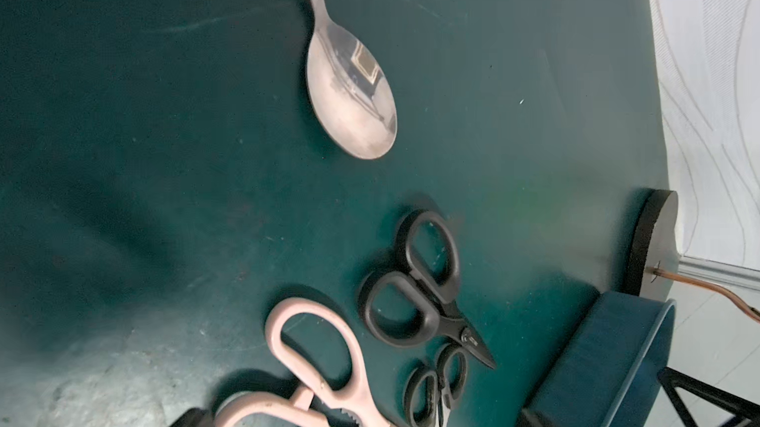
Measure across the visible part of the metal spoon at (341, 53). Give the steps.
Actual span ≈ 2.5 cm
Opposite edges: (305, 71), (362, 43)
Span in pixels = sqrt((362 - 305)^2 + (71 - 43)^2) = 64 px
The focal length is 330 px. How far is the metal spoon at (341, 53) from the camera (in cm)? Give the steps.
Distance = focal length * actual span / span in pixels = 330 * 2.5 / 64 = 12.9 cm
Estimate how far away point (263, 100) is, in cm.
12.3
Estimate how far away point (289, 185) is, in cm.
13.6
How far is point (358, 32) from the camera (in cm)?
14.1
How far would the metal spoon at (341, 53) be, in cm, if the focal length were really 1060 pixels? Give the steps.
Distance = focal length * actual span / span in pixels = 1060 * 2.5 / 64 = 41.4 cm
